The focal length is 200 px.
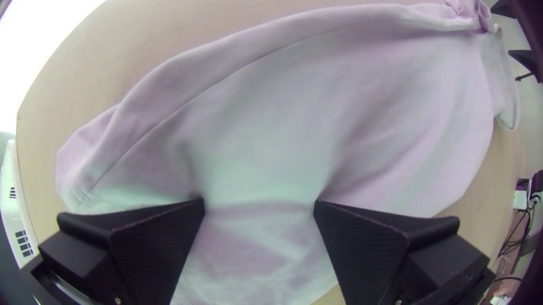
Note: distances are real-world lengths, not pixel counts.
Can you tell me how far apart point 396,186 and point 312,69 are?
3.99 inches

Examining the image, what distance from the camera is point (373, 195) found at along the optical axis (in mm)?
112

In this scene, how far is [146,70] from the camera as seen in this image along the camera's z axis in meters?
0.123

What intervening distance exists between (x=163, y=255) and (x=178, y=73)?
0.347ft

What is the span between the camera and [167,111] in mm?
110

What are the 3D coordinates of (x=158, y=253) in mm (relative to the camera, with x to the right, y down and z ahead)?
(-39, 39, 63)

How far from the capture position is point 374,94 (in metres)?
0.113

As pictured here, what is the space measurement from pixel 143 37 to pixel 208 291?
21.2 centimetres

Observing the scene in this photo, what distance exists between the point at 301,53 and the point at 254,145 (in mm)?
70

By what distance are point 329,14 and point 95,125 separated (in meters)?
0.210

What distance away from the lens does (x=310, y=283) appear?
0.111 m

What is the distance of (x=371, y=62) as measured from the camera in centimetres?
11.6

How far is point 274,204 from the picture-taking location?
0.366ft

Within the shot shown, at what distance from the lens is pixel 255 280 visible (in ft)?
0.358

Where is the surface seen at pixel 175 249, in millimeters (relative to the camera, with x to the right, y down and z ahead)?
(-38, 43, 76)

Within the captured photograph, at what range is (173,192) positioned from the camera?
110 millimetres

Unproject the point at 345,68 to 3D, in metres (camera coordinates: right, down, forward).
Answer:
(0.060, -0.061, 0.115)

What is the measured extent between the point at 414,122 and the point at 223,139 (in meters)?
0.149
